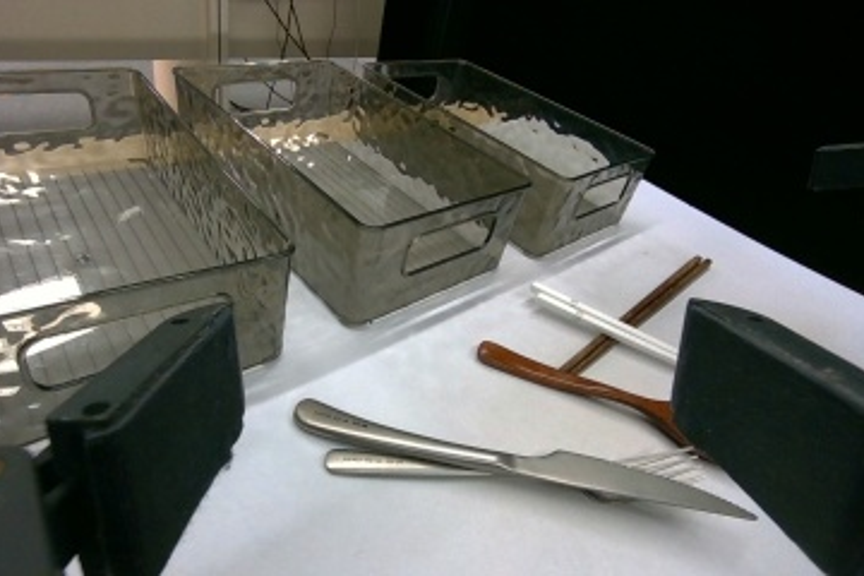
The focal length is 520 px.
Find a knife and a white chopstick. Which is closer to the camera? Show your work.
Knife: at (574, 471), depth ~ 26.0 cm
White chopstick: at (613, 327), depth ~ 37.9 cm
Comparison: 26.0 < 37.9
Closer: knife
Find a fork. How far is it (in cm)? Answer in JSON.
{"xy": [673, 464], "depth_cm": 29.7}
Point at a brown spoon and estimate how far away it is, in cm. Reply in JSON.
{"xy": [498, 356], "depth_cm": 32.8}
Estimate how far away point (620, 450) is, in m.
0.298
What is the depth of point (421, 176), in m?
0.458
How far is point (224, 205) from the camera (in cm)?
31.7
